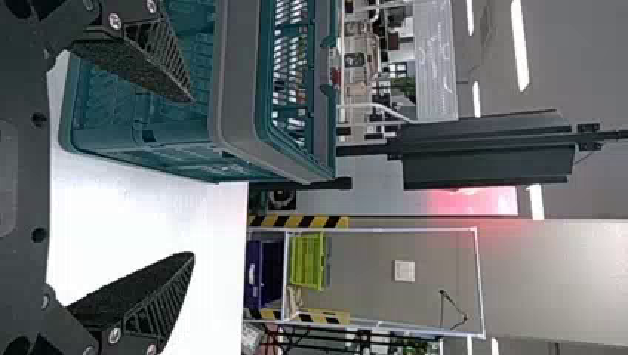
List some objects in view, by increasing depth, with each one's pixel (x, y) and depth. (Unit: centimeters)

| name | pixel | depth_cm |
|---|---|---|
| teal plastic crate | [105, 116] | 35.2 |
| purple plastic crate | [264, 259] | 194.2 |
| lime green plastic crate | [310, 256] | 195.1 |

